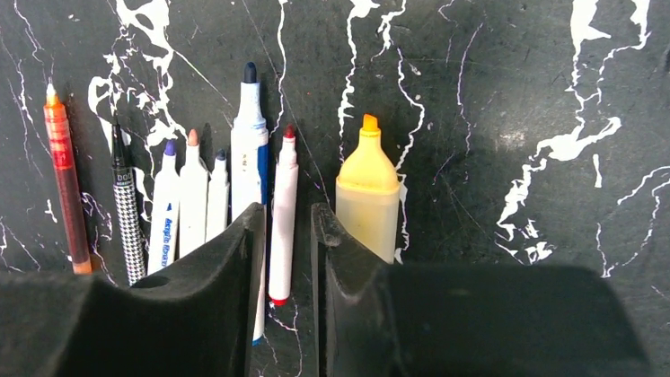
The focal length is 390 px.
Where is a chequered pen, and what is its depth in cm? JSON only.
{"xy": [125, 177], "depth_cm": 19.4}
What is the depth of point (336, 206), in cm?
15.2
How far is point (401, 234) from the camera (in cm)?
15.6
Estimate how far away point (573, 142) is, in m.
0.12
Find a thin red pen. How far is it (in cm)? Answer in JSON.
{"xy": [56, 118], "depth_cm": 19.6}
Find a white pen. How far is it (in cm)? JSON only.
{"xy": [286, 170], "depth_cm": 15.8}
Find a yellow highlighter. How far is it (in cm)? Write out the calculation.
Location: (365, 181)
Edge pixels: (336, 186), (398, 189)
Size in the image = √((398 - 336)² + (189 - 186)²) = 62 px
Actual size ≈ 2.3 cm
Depth = focal length · actual size / size in the image = 390 · 2.3 / 62 = 14.5 cm
